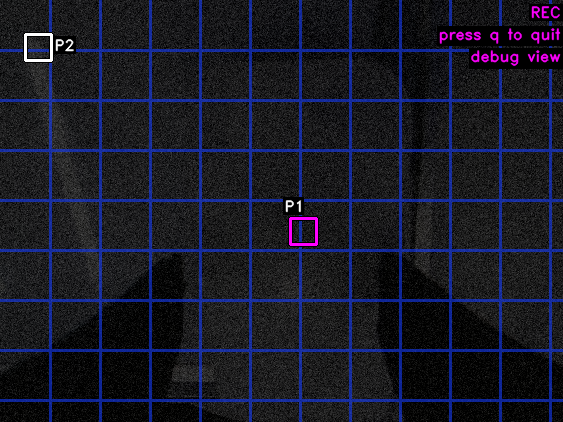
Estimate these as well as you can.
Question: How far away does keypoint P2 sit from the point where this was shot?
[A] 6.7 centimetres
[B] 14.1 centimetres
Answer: B

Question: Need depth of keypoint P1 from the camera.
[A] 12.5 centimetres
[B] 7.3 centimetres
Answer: A

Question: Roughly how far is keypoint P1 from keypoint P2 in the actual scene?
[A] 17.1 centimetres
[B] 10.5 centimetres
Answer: B

